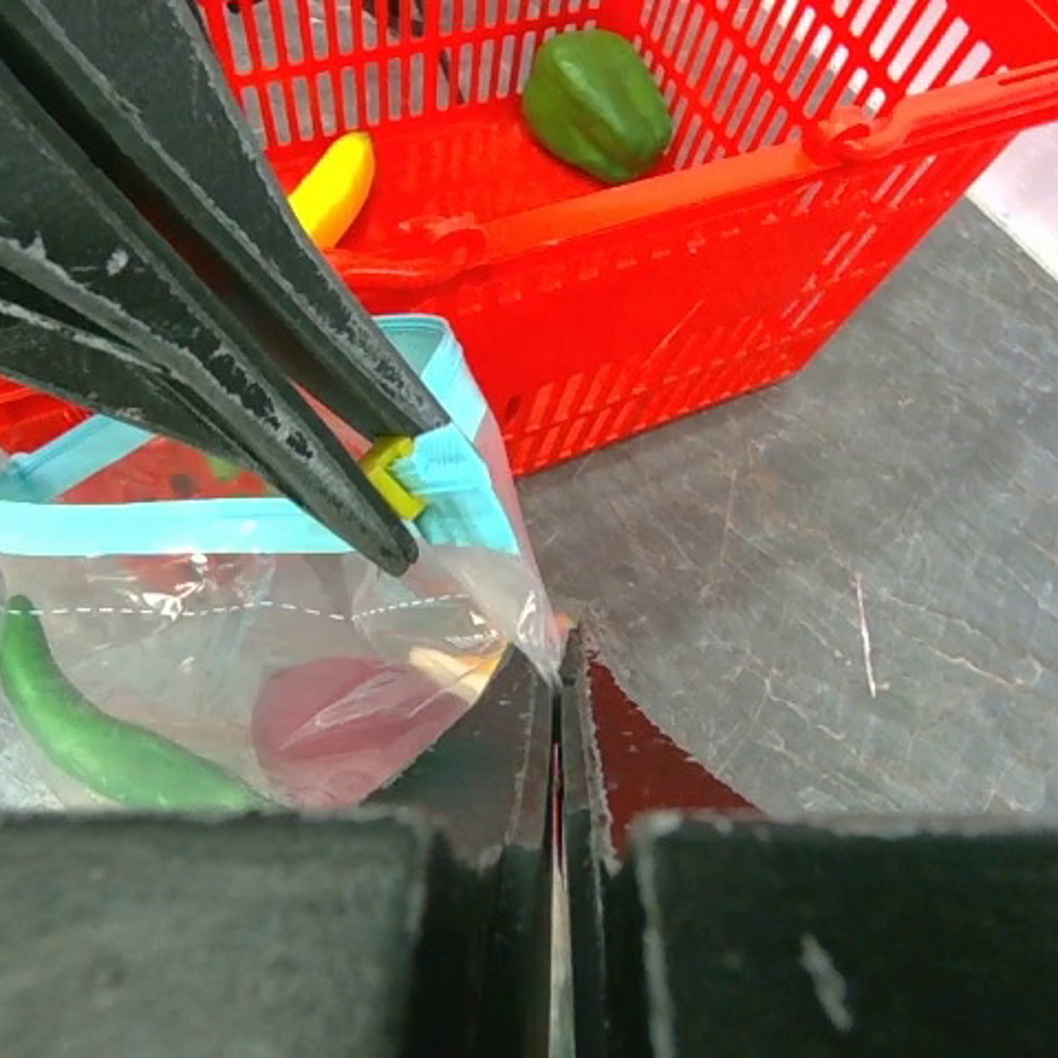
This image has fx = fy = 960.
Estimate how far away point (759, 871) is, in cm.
3.3
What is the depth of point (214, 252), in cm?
10.8
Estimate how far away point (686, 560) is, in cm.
50.8
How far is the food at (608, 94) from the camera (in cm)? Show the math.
Physical size ≈ 7.6 cm
Endpoints: (551, 152), (643, 60)
Size in pixels = √((643 − 551)² + (152 − 60)²) = 130 px
Depth = focal length × physical size ÷ size in pixels = 960 × 7.6 ÷ 130 = 56.1 cm
